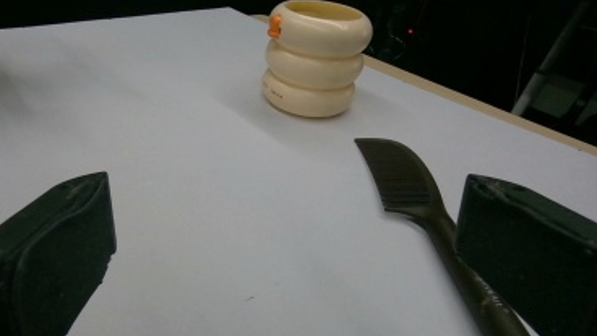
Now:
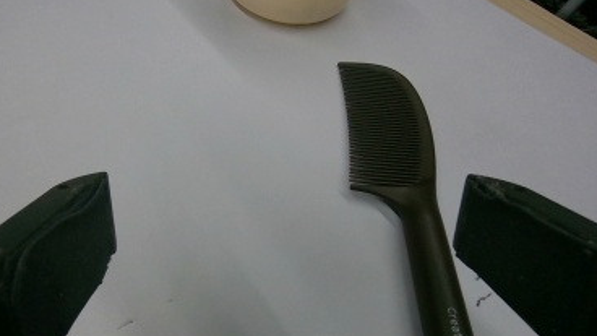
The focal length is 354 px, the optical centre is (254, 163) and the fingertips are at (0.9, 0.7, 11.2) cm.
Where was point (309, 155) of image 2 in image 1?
[348, 193]
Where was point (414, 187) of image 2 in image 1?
[428, 206]
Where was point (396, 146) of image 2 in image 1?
[408, 181]
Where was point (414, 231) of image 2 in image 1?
[439, 236]
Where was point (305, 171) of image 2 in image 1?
[349, 203]
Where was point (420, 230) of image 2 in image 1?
[443, 235]
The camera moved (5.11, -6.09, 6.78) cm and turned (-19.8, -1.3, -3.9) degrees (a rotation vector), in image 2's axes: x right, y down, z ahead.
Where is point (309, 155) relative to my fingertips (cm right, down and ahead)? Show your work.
In image 1: (348, 193)
Lens distortion: small
Without the rotation = (348, 193) rotated by (19.8, 1.3, 3.9) degrees = (361, 75)
Shift in y = 75 - 155 = -80 px
Pixels from centre = 75 - 163 = -88 px
Depth = (focal length * move down - pixels from centre * move ahead) / shift = (354 * (-6.09) - (-88) * 6.78) / (-80) = (-2155.86 - (-596.64)) / (-80) = -1559.22 / (-80) = 19.5 cm
Right of the camera = (x - centre x) * depth / focal length = (309 - 254) * 19.5 / 354 = 3.0 cm
Down from the camera = (y - centre y) * depth / focal length = (155 - 163) * 19.5 / 354 = -0.4 cm
From the fingertips = (right, down, depth) - fingertips = (3.0, -0.4, 19.5) - (0.9, 0.7, 11.2) = (2.1, -1.1, 8.3) cm
Between the fingers? no
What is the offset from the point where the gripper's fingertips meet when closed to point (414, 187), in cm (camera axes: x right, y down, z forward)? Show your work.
In image 1: (428, 206)
Lens distortion: small
Without the rotation = (428, 206) rotated by (19.8, 1.3, 3.9) degrees = (441, 94)
Shift in y = 94 - 187 = -93 px
Pixels from centre = 94 - 163 = -69 px
Depth = (focal length * move down - pixels from centre * move ahead) / shift = (354 * (-6.09) - (-69) * 6.78) / (-93) = (-2155.86 - (-467.82)) / (-93) = -1688.04 / (-93) = 18.2 cm
Right of the camera = (x - centre x) * depth / focal length = (414 - 254) * 18.2 / 354 = 8.2 cm
Down from the camera = (y - centre y) * depth / focal length = (187 - 163) * 18.2 / 354 = 1.2 cm
From the fingertips = (right, down, depth) - fingertips = (8.2, 1.2, 18.2) - (0.9, 0.7, 11.2) = (7.3, 0.5, 7.0) cm
Between the fingers? no
